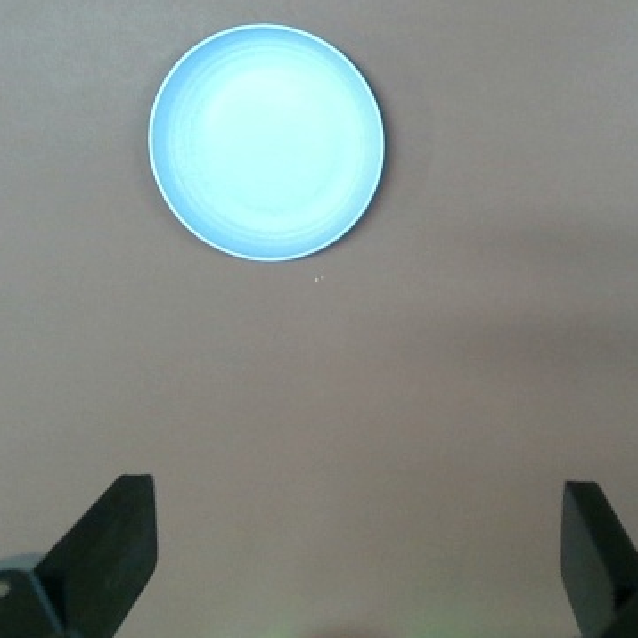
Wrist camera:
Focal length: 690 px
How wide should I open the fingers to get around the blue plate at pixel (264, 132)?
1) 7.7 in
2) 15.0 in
1)
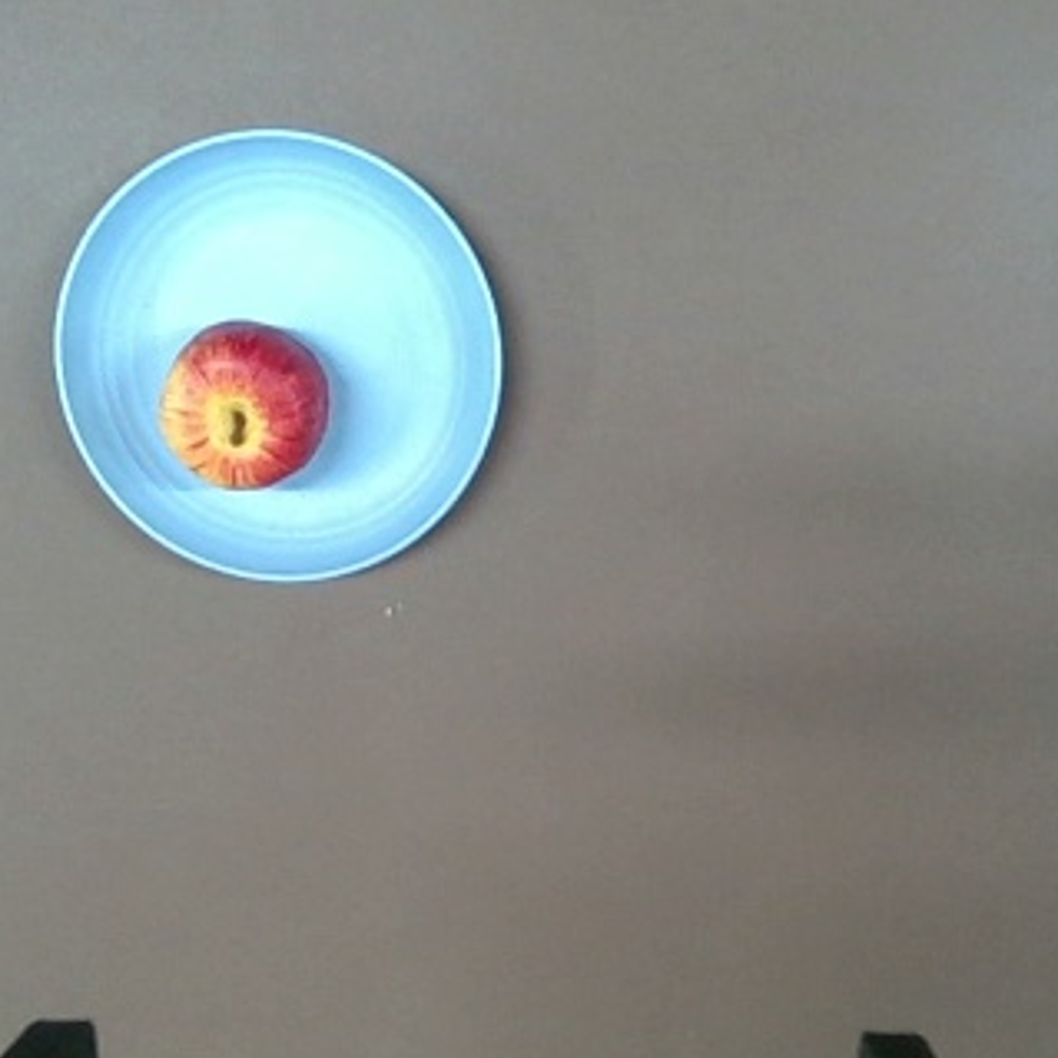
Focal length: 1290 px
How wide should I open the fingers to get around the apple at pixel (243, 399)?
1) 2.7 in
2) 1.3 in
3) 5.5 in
1)
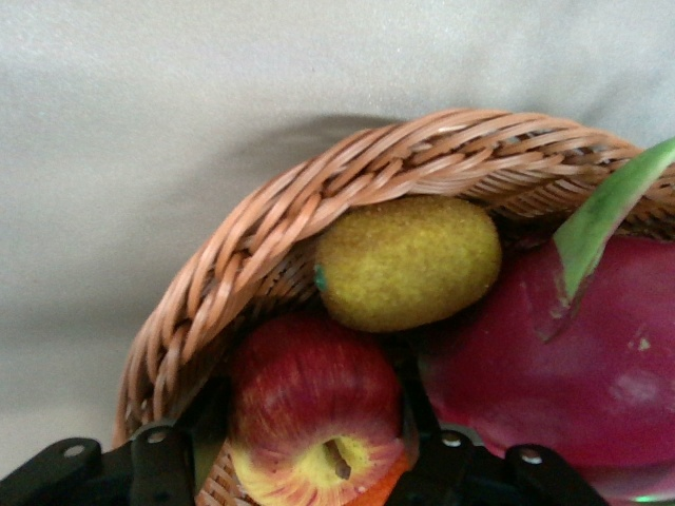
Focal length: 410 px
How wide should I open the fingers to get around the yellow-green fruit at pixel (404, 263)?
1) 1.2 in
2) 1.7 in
2)
